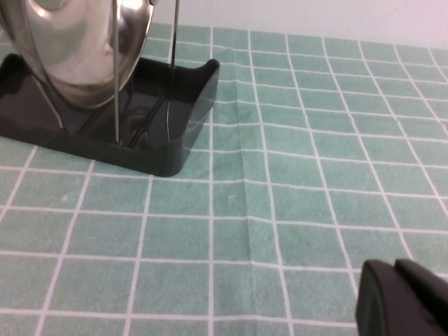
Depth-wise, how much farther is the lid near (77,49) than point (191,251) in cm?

Around 4.6 centimetres deeper.

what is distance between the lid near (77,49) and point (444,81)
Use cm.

43.8 centimetres or so.

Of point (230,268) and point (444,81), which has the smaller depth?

It's point (230,268).

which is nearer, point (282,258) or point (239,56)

Going with point (282,258).

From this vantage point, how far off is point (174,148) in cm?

It's 33.7 centimetres away.

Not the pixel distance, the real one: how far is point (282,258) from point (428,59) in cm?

Somewhere around 41.3 centimetres.

